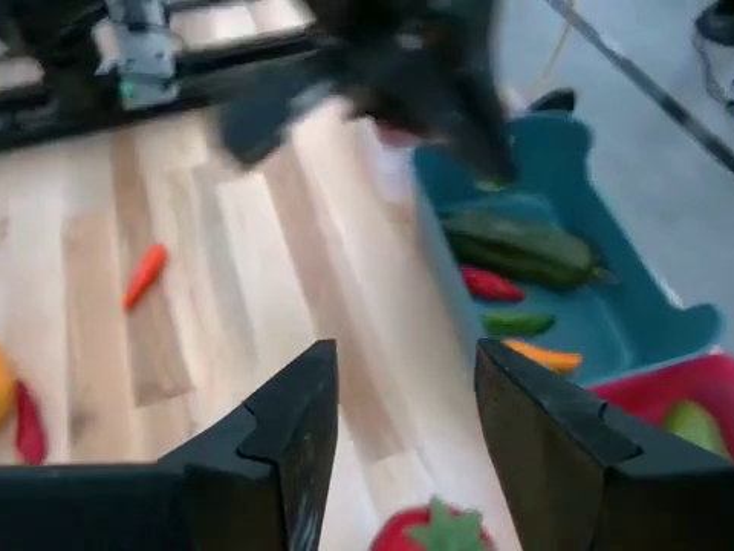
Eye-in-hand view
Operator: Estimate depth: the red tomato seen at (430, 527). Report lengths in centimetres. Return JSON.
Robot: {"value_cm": 24.2}
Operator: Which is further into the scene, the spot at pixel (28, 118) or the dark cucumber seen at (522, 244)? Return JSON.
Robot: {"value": "spot at pixel (28, 118)"}
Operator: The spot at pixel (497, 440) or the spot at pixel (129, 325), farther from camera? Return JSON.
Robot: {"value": "spot at pixel (129, 325)"}
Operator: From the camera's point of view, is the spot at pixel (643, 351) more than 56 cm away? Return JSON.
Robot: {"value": false}
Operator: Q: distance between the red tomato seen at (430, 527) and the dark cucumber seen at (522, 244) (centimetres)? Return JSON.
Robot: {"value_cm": 21.0}
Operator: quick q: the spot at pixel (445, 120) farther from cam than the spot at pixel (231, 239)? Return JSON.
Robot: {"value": false}
